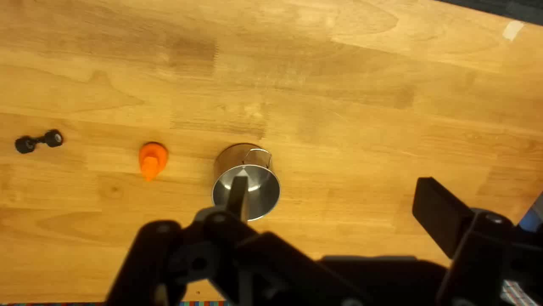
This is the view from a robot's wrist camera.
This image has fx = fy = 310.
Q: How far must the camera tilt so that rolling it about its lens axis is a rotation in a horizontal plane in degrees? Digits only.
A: 31
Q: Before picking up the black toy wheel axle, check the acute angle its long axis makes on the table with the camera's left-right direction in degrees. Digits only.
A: 9
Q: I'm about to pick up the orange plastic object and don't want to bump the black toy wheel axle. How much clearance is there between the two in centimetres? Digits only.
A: 9.8
